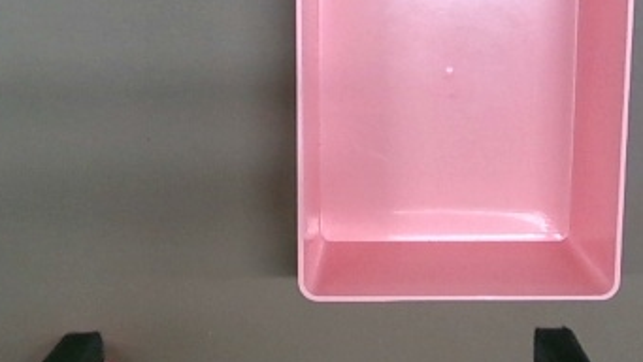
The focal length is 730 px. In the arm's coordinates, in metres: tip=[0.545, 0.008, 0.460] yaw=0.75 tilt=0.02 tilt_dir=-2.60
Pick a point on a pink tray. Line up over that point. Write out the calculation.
Pink tray: pixel (462, 268)
Going straight down, the gripper lands at: (359, 84)
Error right in the image ≈ 0.082 m
Error up in the image ≈ -0.144 m
Image right, in the arm's axes = (cos(yaw), sin(yaw)) = (cos(0.75), sin(0.75)) = (0.732, 0.682)
Image up, in the arm's axes = (-sin(yaw), cos(yaw)) = (-0.682, 0.732)
Move = error right × image right + error up × image up = 0.082 × (0.732, 0.682) + (-0.144) × (-0.682, 0.732) = (0.158, -0.049) m
Goal = tip + move = (0.545, 0.008) + (0.158, -0.049) = (0.703, -0.041) m
Distance to move = √(0.158² + (-0.049)²) = 0.165 m
Lined up before the move (within 0.02 m)? 0.165 ≥ 0.02, so no
